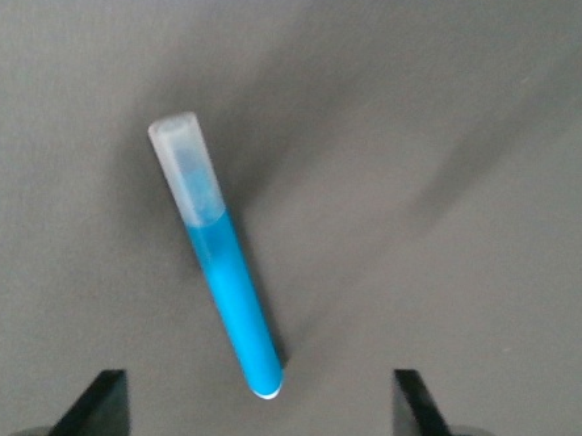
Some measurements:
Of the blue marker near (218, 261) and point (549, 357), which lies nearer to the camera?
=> The blue marker near (218, 261)
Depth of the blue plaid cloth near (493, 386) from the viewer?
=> Not found
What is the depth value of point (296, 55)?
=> 162 mm
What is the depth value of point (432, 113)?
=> 187 mm
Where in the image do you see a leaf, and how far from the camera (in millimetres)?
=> No leaf in view
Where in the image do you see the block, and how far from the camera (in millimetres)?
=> Not in view
